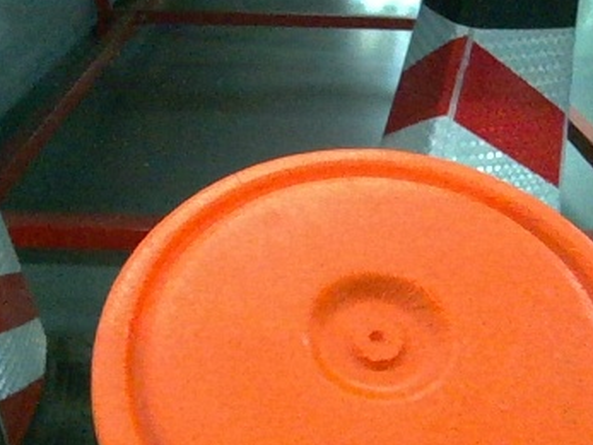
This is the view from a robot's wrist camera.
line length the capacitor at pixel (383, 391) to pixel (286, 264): 15 mm
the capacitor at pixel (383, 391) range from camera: 63 mm
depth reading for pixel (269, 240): 66 mm
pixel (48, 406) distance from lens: 776 mm
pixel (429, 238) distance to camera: 67 mm
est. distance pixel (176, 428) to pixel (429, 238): 29 mm
